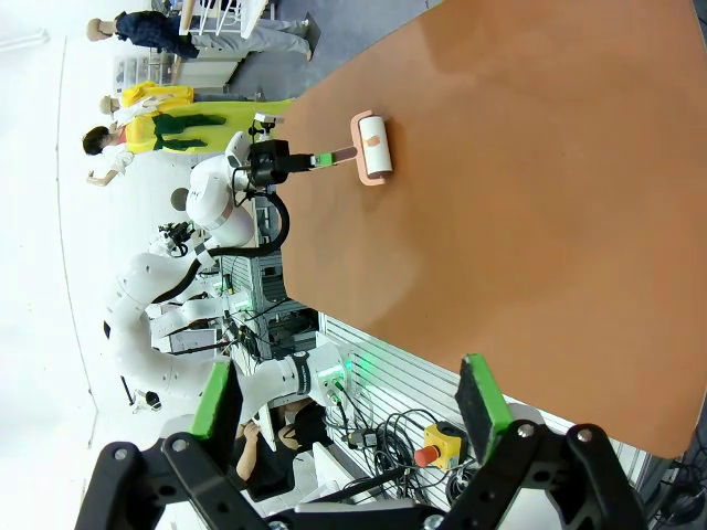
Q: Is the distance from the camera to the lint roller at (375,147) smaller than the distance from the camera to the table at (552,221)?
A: no
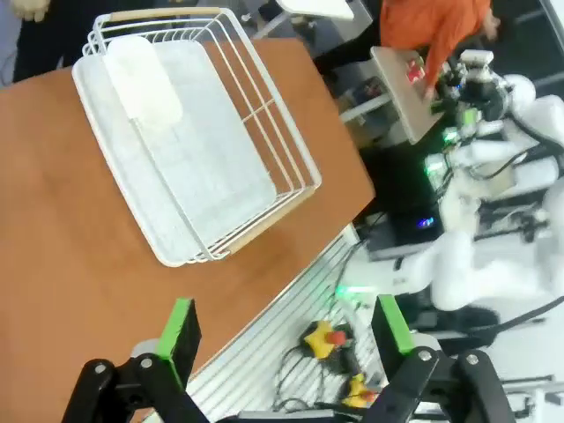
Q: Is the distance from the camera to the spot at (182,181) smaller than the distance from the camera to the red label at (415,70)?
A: yes
